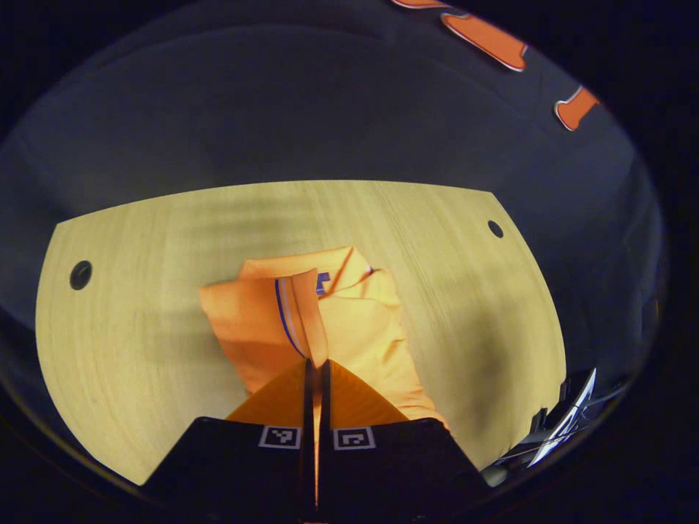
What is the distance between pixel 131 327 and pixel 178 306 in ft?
0.27

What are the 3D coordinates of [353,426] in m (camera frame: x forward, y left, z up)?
(0.075, -0.005, -0.078)

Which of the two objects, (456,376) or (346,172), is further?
(346,172)

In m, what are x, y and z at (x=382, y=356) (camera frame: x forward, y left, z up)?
(0.240, -0.040, -0.119)

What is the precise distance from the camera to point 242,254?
0.922 feet

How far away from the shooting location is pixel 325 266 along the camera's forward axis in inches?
10.99

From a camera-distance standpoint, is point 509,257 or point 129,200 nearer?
point 129,200

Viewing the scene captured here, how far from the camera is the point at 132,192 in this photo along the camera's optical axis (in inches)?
9.31

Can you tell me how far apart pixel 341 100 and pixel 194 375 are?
402 mm

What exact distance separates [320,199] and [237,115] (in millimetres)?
195

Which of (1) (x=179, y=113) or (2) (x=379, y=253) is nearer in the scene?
(1) (x=179, y=113)

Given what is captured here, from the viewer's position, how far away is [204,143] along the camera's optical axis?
0.22 m

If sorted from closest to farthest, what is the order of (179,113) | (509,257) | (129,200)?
1. (179,113)
2. (129,200)
3. (509,257)

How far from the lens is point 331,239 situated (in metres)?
0.32

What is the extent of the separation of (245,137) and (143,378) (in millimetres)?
365

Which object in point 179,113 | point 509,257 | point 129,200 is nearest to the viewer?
point 179,113

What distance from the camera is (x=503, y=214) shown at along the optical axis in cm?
49.4

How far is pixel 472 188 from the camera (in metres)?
0.49

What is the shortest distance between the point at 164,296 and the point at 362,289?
0.25 m

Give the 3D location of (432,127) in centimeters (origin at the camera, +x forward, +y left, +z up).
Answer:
(28.8, -13.7, 23.3)

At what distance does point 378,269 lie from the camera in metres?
0.30

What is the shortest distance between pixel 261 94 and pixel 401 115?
185mm

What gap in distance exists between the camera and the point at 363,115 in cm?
24.8
